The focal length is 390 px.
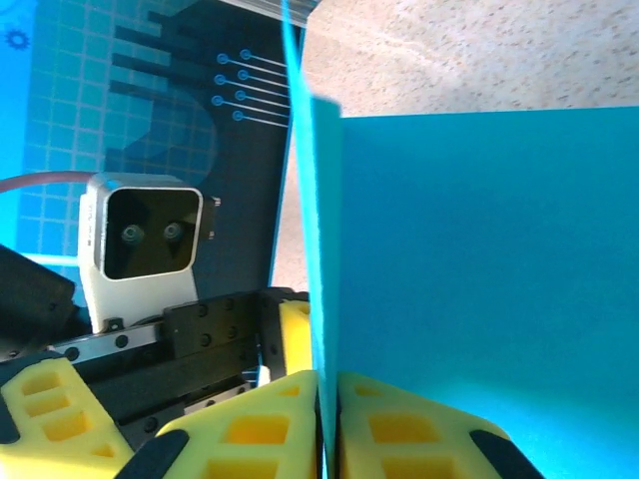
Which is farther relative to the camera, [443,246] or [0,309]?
[0,309]

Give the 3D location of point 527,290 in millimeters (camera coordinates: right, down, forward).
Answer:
(50, 12, 95)

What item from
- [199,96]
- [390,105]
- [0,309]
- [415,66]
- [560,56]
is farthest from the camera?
[199,96]

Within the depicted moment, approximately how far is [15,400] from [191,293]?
0.097 m

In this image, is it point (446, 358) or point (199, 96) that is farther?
point (199, 96)

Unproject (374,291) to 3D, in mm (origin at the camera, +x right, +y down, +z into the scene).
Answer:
(14, 12, 98)

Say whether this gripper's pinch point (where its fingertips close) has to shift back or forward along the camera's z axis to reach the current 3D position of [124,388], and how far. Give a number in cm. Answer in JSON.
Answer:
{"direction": "forward", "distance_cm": 7.5}

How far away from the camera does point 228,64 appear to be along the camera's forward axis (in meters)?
0.687

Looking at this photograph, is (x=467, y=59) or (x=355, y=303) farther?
(x=467, y=59)

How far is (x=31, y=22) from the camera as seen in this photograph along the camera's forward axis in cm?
58.0

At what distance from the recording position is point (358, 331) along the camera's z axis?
0.319ft

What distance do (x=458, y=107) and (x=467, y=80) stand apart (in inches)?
0.80

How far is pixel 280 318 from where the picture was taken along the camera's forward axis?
0.671 ft

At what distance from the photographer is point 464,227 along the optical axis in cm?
9.8

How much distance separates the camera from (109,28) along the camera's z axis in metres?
0.617

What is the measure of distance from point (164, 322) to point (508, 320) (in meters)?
0.153

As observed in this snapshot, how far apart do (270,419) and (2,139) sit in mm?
726

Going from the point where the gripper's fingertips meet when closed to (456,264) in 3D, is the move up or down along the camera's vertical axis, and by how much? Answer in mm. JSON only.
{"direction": "up", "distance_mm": 29}

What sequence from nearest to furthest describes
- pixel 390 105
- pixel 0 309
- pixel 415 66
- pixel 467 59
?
pixel 0 309, pixel 467 59, pixel 415 66, pixel 390 105

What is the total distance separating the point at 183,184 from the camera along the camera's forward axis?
180 millimetres

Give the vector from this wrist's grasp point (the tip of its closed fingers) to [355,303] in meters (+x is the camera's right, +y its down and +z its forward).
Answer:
(0.007, -0.019, 0.005)

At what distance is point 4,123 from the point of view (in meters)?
0.584

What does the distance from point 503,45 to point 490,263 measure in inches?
9.46

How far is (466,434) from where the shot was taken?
0.197 feet

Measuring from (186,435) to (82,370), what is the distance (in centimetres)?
13.4

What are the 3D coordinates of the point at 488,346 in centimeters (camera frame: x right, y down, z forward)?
(4.1, 2.5, 9.4)

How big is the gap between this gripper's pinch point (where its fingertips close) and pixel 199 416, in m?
0.035
